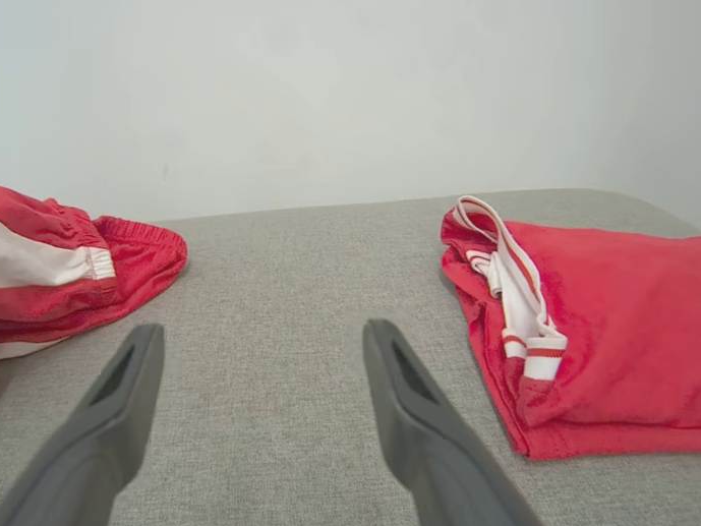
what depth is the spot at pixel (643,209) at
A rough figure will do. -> 49 centimeters.
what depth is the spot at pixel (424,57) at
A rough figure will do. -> 62 centimeters.
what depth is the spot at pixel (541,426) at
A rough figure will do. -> 22 centimeters.
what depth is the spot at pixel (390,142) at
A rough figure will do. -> 66 centimeters.
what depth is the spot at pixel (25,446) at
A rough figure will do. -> 21 centimeters.
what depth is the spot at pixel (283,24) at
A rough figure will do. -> 59 centimeters.
